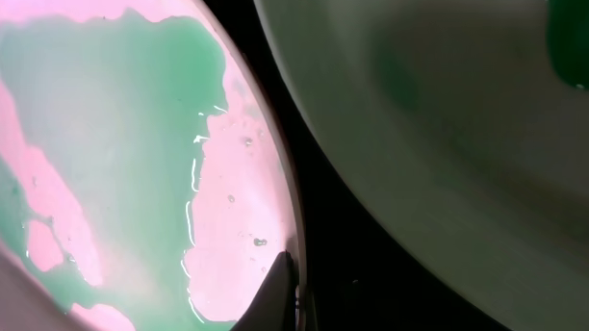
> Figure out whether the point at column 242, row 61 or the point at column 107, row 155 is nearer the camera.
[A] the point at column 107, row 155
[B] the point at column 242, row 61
B
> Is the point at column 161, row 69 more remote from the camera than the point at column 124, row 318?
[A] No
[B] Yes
A
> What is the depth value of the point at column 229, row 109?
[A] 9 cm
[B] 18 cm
A
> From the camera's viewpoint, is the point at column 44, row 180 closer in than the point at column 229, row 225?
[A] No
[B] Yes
A
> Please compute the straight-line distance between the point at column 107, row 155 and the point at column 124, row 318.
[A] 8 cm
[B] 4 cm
A
